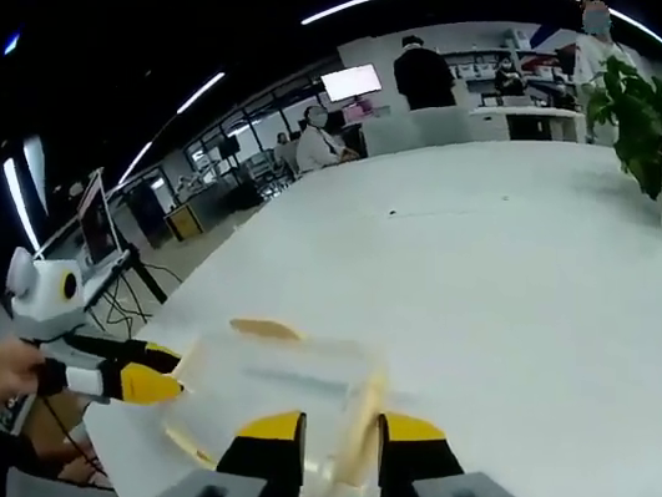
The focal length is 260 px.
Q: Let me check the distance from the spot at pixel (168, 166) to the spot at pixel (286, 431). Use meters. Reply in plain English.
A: Somewhere around 6.47 m.
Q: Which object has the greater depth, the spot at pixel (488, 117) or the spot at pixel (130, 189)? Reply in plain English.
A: the spot at pixel (130, 189)
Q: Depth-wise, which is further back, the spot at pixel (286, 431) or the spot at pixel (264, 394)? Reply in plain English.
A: Farther: the spot at pixel (264, 394)
